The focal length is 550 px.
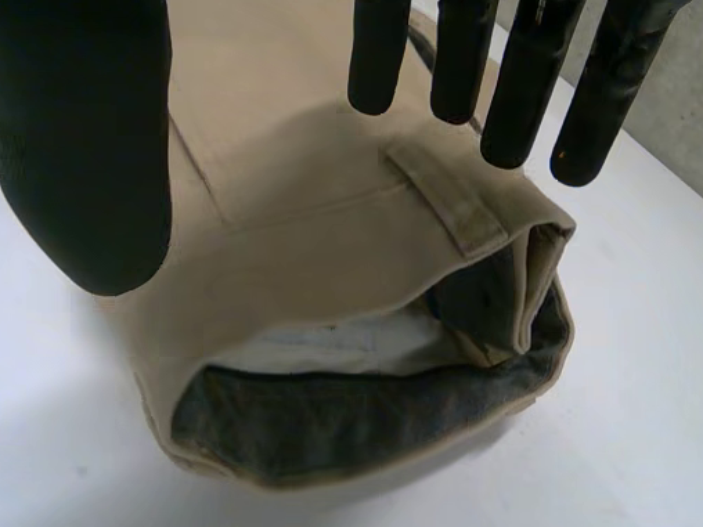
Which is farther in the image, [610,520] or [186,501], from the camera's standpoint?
[610,520]

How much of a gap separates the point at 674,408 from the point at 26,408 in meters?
0.316

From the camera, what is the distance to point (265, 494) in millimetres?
176

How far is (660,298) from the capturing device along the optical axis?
1.295ft

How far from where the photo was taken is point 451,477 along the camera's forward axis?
0.687ft

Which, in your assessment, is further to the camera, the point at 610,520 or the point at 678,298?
the point at 678,298

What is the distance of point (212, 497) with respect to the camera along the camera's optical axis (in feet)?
0.557

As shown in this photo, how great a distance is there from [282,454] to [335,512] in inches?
1.00

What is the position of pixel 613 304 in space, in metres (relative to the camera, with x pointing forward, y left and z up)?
(0.357, -0.175, -0.028)

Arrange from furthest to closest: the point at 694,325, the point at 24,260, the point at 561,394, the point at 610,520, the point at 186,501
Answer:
the point at 694,325 → the point at 561,394 → the point at 610,520 → the point at 24,260 → the point at 186,501

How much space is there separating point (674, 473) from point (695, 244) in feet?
1.078

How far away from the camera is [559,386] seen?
0.903ft

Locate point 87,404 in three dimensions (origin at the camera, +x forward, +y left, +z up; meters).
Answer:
(0.173, 0.081, -0.043)

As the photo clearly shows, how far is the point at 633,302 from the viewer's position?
372 millimetres

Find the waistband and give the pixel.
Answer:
(354,419)

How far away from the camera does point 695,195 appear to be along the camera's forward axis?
0.645m

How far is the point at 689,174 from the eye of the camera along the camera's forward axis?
0.662m

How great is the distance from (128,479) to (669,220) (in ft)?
1.782
